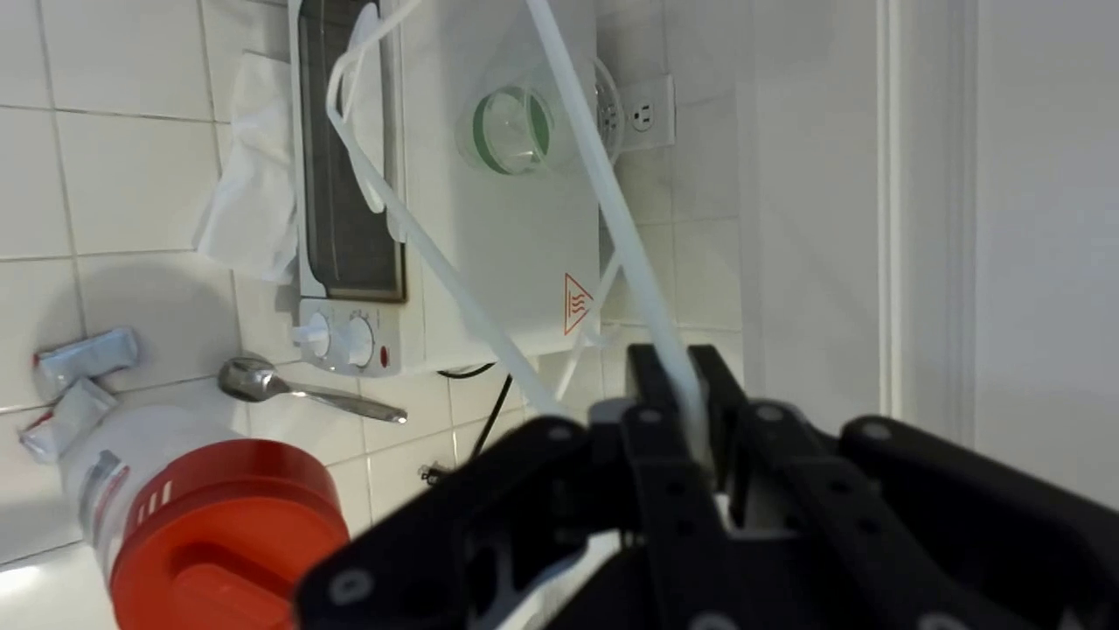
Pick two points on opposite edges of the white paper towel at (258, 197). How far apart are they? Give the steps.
True span: about 19.6 cm
Edge pixels: (241, 272), (289, 65)
Span in pixels = sqrt((289 - 241)^2 + (272 - 65)^2) = 212 px
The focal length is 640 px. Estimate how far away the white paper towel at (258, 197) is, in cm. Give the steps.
Depth = focal length * true span / span in pixels = 640 * 19.6 / 212 = 59.2 cm
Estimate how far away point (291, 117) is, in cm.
59.3
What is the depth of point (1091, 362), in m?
0.193
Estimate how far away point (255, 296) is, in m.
0.590
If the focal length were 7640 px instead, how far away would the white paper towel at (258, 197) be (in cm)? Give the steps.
Depth = focal length * true span / span in pixels = 7640 * 19.6 / 212 = 706.3 cm
